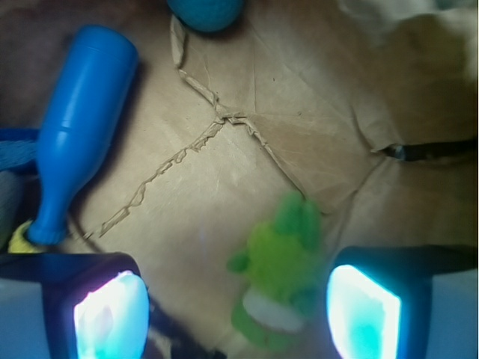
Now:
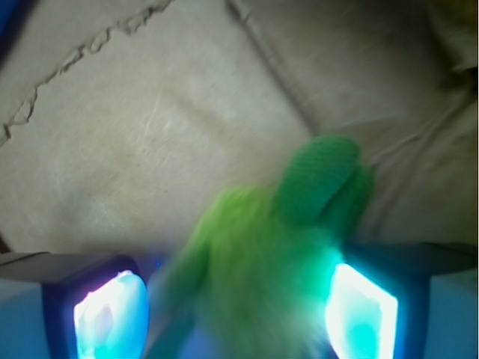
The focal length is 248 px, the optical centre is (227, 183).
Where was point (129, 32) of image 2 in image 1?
[196, 150]
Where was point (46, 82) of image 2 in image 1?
[151, 181]
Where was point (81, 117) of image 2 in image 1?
[176, 199]
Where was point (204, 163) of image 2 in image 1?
[246, 217]
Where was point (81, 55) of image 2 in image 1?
[171, 165]
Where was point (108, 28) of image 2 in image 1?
[185, 148]
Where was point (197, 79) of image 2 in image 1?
[237, 173]
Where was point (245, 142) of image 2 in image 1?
[266, 203]
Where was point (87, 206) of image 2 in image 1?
[184, 248]
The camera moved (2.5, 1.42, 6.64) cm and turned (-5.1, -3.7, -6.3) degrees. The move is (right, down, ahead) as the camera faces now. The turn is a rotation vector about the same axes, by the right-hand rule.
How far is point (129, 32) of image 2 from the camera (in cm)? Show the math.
Same point in image 1: (196, 150)
Lens distortion: too large to triangulate
Depth by eye ~ 7.4 cm
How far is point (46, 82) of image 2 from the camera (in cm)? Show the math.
Same point in image 1: (151, 181)
Lens distortion: too large to triangulate
Depth by eye ~ 7.4 cm
